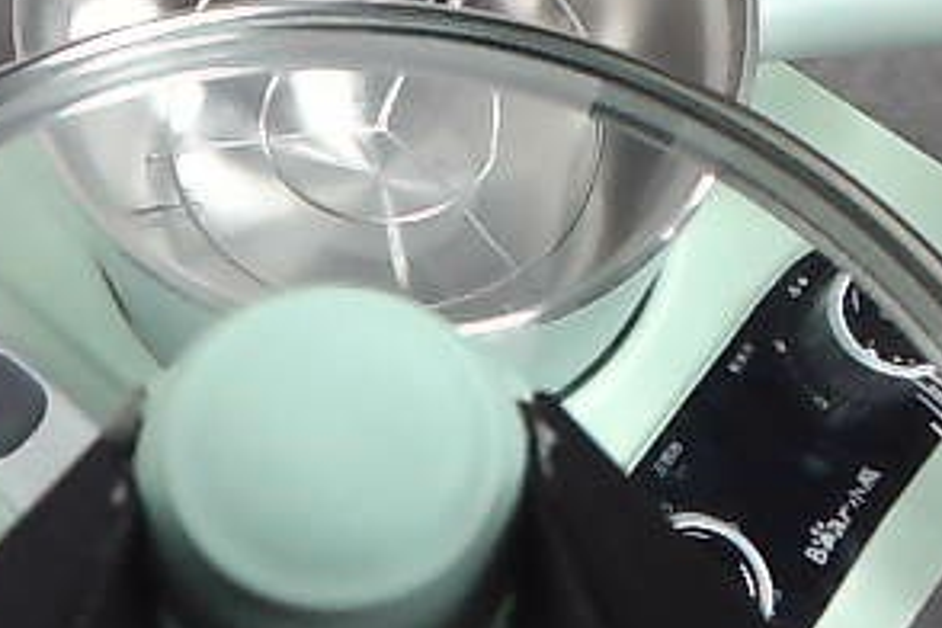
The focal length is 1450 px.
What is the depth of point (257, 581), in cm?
10.0
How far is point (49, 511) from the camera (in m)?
0.101
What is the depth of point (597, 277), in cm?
28.5
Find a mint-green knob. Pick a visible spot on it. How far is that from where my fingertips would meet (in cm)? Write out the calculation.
Where the fingertips would meet: pixel (346, 453), depth ≈ 12.3 cm
Mint-green knob: pixel (328, 440), depth ≈ 10.8 cm
Forward = object depth - fingertip depth = 10.8 - 12.3 = -1.5 cm
Right of the fingertips ≈ -0.1 cm
Down from the fingertips ≈ -0.5 cm
Straight-line distance = √(forward² + right² + down²) = √((-1.5)² + (-0.1)² + (-0.5)²) = 1.6 cm
